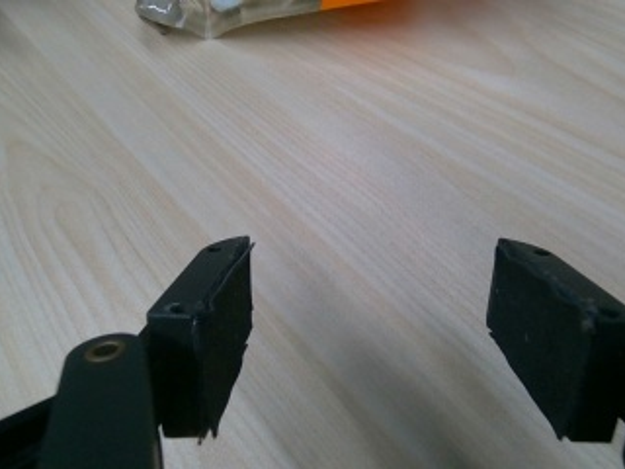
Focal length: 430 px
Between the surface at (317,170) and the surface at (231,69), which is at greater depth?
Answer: surface at (231,69)
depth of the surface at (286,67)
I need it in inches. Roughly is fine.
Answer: 7
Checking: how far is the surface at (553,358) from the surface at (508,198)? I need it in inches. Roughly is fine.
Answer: 3
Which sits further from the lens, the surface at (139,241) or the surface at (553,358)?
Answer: surface at (139,241)
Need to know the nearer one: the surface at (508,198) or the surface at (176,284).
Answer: surface at (176,284)
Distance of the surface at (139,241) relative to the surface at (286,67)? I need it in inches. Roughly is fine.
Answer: 4
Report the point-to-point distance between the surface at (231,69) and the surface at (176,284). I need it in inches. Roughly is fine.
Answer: 6
